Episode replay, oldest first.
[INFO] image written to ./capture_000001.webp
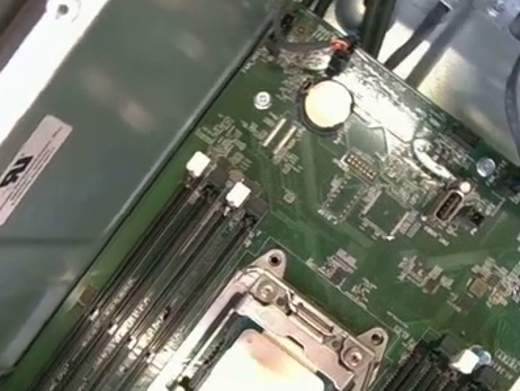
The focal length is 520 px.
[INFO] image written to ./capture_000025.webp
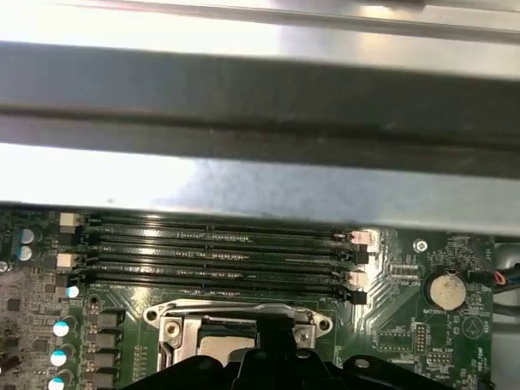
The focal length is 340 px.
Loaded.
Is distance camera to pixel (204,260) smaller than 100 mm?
No.
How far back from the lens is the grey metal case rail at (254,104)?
39 mm.
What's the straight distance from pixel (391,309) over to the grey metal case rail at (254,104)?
182 mm.
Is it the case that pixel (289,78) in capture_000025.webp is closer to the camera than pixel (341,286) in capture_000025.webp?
Yes.
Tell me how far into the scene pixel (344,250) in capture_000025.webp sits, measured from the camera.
182 mm.
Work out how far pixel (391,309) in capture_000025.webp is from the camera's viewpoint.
188 mm.
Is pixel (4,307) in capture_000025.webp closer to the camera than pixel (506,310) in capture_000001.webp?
Yes.
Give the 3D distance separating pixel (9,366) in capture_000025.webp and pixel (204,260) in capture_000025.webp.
114 mm.
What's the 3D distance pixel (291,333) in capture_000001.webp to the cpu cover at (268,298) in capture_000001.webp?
18 mm.
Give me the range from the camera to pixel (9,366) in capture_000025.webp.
170 mm.
